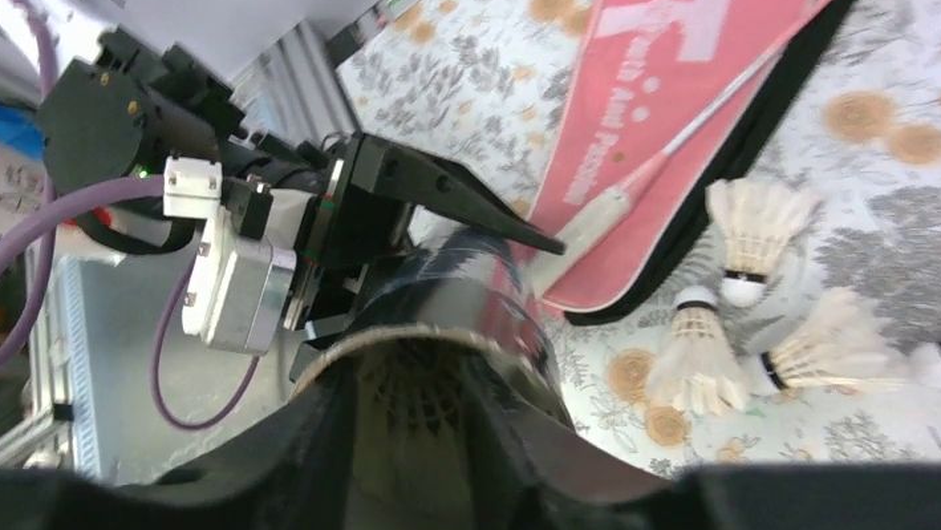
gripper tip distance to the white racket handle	0.323 m
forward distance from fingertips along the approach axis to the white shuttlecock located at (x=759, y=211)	0.195 m
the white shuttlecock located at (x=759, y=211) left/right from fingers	right: 0.225 m
